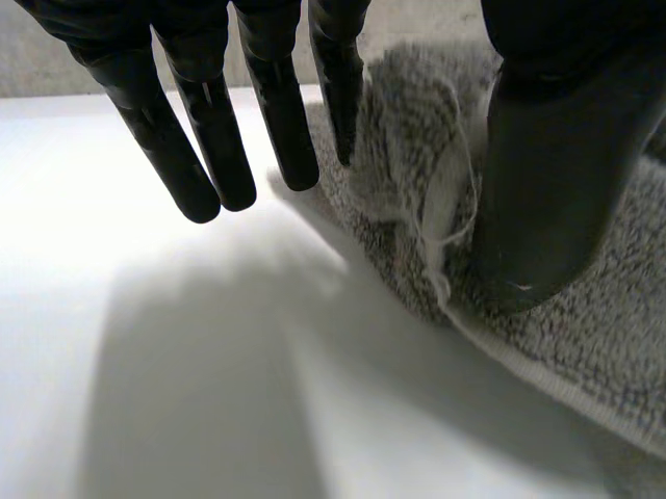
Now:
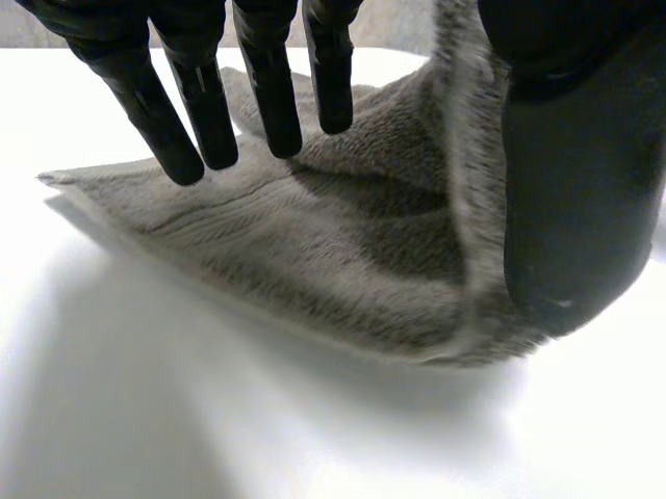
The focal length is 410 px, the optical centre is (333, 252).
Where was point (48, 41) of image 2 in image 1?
[246, 82]
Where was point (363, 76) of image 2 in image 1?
hidden
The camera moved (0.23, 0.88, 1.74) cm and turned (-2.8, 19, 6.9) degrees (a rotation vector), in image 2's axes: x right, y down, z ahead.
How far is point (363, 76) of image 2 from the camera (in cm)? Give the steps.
In image 1: hidden, so can't triangulate
Depth by eye: about 70.3 cm
